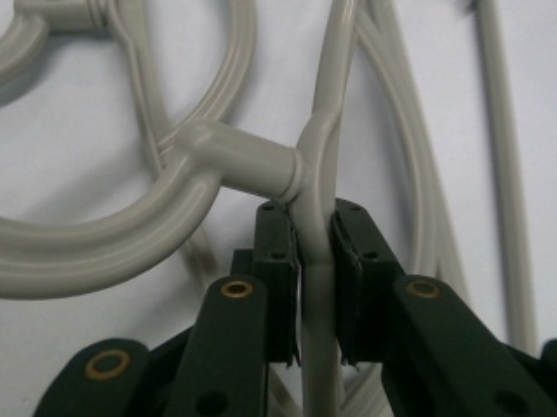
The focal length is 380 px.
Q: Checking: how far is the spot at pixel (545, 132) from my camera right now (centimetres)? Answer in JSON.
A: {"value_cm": 16.5}
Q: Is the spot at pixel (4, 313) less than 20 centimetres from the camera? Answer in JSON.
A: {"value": true}
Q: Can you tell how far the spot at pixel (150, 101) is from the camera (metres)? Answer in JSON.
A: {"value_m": 0.129}
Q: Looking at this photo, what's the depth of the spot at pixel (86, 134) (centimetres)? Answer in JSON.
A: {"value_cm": 12.6}
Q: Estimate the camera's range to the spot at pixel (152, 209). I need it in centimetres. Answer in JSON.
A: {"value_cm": 6.5}
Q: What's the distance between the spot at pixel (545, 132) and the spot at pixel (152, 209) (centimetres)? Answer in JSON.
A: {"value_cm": 17.4}
